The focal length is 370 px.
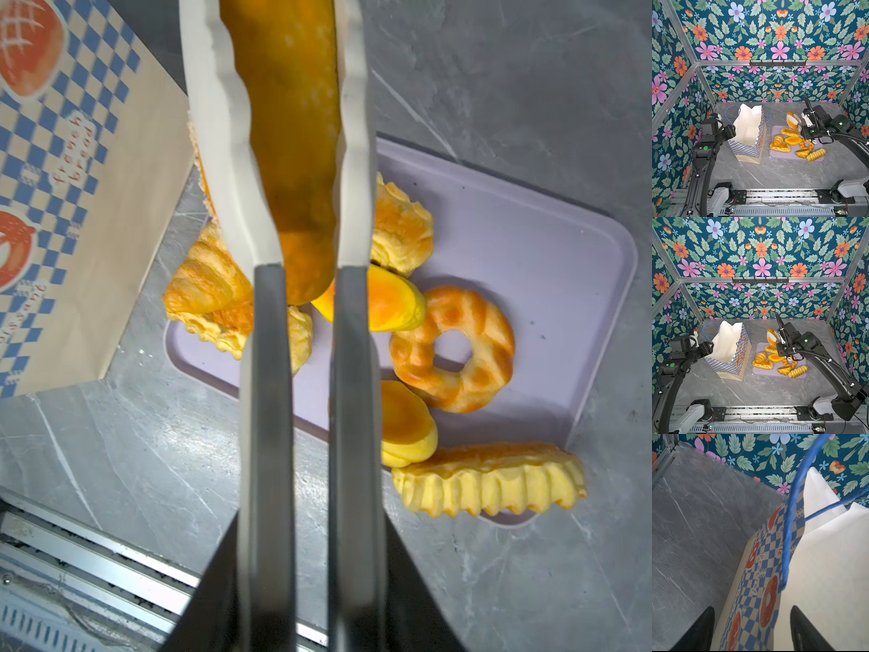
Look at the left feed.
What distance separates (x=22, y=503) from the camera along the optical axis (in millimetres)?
387

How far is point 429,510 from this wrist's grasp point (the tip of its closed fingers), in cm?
22.5

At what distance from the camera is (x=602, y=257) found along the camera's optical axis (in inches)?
13.22

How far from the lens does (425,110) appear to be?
35.4 cm

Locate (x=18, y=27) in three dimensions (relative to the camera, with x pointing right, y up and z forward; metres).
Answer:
(-0.170, 0.155, 0.189)

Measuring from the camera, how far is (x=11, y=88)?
0.644ft

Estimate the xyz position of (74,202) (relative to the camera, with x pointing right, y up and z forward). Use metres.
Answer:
(-0.189, 0.087, 0.263)

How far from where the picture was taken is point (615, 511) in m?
0.333

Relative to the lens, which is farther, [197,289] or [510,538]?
[510,538]

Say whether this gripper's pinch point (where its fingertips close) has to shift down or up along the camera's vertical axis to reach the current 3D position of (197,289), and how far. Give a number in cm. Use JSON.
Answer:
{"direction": "up", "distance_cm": 7.5}

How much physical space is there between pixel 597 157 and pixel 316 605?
0.467 meters

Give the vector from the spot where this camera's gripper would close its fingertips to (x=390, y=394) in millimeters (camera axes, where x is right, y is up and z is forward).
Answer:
(61, -6, 222)

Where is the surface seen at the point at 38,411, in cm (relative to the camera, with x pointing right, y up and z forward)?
(-31.4, -8.7, 38.7)

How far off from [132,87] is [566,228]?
15.26 inches

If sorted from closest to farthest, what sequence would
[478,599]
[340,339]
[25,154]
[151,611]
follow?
1. [340,339]
2. [25,154]
3. [478,599]
4. [151,611]

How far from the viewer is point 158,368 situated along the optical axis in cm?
37.5

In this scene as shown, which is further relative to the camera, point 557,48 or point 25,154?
point 557,48

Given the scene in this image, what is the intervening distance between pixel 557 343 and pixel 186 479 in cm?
37.2

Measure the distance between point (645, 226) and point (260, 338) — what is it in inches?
15.83

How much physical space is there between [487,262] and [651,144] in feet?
0.563

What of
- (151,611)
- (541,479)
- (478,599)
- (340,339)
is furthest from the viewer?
(151,611)

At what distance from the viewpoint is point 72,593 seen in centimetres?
37.3

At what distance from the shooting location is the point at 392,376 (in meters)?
0.347

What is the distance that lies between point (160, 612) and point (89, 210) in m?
0.369

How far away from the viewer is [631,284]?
33.4 cm

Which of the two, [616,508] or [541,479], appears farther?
[616,508]

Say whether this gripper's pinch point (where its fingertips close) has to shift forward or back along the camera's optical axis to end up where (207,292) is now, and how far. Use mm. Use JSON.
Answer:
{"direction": "forward", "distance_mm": 192}
